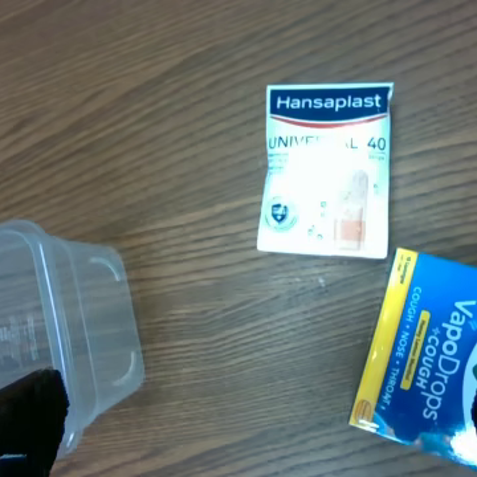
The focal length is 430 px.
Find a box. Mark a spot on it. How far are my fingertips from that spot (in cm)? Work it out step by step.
Where the fingertips would meet: at (262, 394), depth ≈ 9.5 cm
Box: at (457, 309), depth ≈ 24.6 cm
Ahead = object depth − fingertip depth = 24.6 − 9.5 = 15.1 cm
Right of the fingertips ≈ 11.2 cm
Down from the fingertips ≈ 0.7 cm
Distance = √(ahead² + right² + down²) = √(15.1² + 11.2² + 0.7²) = 18.8 cm
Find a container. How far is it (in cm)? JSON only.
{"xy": [0, 304], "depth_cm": 35.4}
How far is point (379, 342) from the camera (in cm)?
25.7
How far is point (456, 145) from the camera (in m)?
0.280
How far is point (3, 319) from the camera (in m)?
0.352
